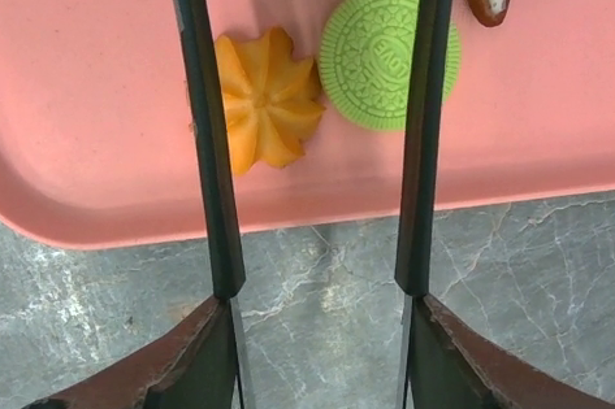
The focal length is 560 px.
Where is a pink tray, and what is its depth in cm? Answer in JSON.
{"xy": [40, 92], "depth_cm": 16.7}
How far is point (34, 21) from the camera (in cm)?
16.0
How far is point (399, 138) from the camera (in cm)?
18.7
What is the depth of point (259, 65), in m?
0.17
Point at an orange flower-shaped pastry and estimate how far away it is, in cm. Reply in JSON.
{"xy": [272, 100], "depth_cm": 16.6}
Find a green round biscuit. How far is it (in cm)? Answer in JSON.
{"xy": [372, 55], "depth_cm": 16.9}
